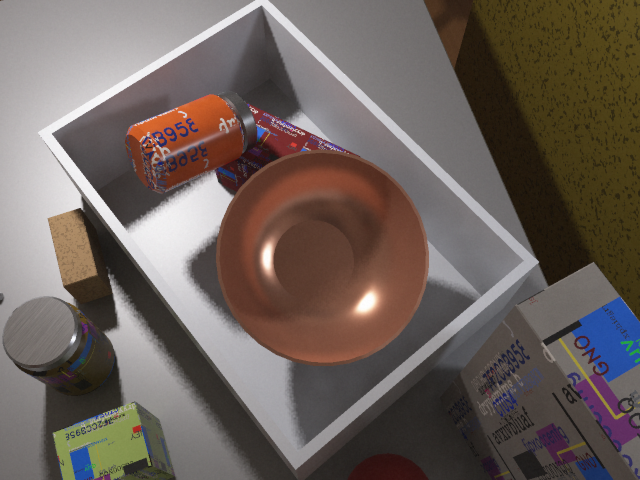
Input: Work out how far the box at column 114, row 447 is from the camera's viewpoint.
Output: Approximately 52.5 cm
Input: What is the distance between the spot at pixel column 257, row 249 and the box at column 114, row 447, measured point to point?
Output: Approximately 20.6 cm
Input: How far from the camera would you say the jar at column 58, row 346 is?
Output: Approximately 54.2 cm
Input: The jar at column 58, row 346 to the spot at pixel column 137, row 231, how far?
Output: Approximately 18.5 cm
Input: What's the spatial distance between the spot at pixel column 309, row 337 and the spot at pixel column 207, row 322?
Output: Approximately 11.8 cm
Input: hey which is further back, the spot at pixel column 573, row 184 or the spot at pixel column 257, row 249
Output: The spot at pixel column 573, row 184
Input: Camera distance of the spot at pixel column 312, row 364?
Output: Approximately 55.9 cm
